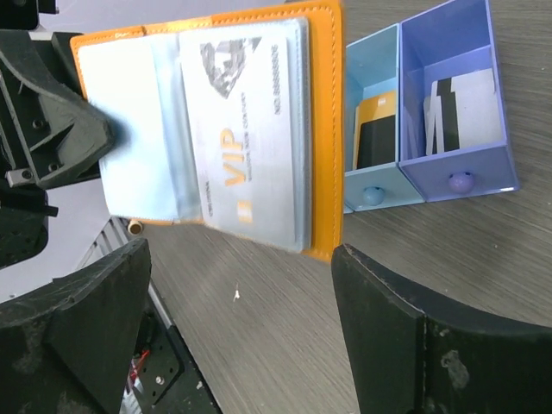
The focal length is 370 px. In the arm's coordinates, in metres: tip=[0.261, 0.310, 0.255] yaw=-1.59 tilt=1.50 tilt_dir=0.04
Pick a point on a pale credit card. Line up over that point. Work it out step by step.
Pale credit card: pixel (234, 59)
Spot straight below the gripper: (432, 355)
Offset right in the picture ~ 0.026 m (measured parallel to the ground, though from here the point appears left of the landing spot)
Offset up in the picture ~ 0.063 m
Picture right, in the arm's axes = (cos(yaw), sin(yaw)) = (cos(-1.59), sin(-1.59)) = (-0.019, -1.000)
Picture up, in the arm's axes = (-sin(yaw), cos(yaw)) = (1.000, -0.019)
Move = offset right * picture right + offset up * picture up = 0.026 * (-0.019, -1.000) + 0.063 * (1.000, -0.019) = (0.063, -0.027) m
Target = tip + move = (0.261, 0.310) + (0.063, -0.027) = (0.324, 0.283) m
Distance to move = sqrt(0.063**2 + (-0.027)**2) = 0.069 m
Lined up to begin with (within 0.02 m)? 0.069 >= 0.02, so no
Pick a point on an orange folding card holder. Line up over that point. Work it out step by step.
Orange folding card holder: pixel (333, 84)
Spot straight below the gripper: (432, 355)
Offset right in the picture ~ 0.055 m (measured parallel to the ground, though from here the point appears left of the landing spot)
Offset up in the picture ~ 0.044 m
Picture right, in the arm's axes = (cos(yaw), sin(yaw)) = (cos(-1.59), sin(-1.59)) = (-0.019, -1.000)
Picture up, in the arm's axes = (-sin(yaw), cos(yaw)) = (1.000, -0.019)
Move = offset right * picture right + offset up * picture up = 0.055 * (-0.019, -1.000) + 0.044 * (1.000, -0.019) = (0.043, -0.056) m
Target = tip + move = (0.261, 0.310) + (0.043, -0.056) = (0.304, 0.254) m
Distance to move = sqrt(0.043**2 + (-0.056)**2) = 0.071 m
Lined up to begin with (within 0.02 m)? 0.071 >= 0.02, so no
